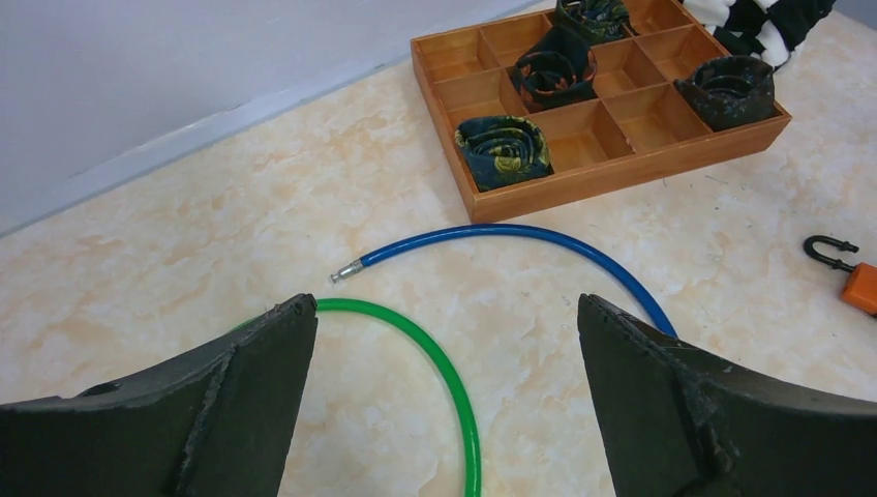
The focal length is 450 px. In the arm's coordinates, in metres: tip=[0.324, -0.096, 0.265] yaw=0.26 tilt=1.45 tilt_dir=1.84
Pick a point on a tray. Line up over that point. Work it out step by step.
Tray: at (616, 145)
Where the gripper would land: (471, 442)
Error right in the image ≈ 0.163 m
Error up in the image ≈ 0.288 m
Image right, in the arm's axes = (cos(yaw), sin(yaw)) = (cos(0.26), sin(0.26)) = (0.966, 0.257)
Image up, in the arm's axes = (-sin(yaw), cos(yaw)) = (-0.257, 0.966)
Move = error right × image right + error up × image up = 0.163 × (0.966, 0.257) + 0.288 × (-0.257, 0.966) = (0.083, 0.320) m
Goal = tip + move = (0.324, -0.096) + (0.083, 0.320) = (0.407, 0.224) m
Distance to move = √(0.083² + 0.320²) = 0.331 m
Lined up before the move (within 0.02 m)? 0.331 ≥ 0.02, so no
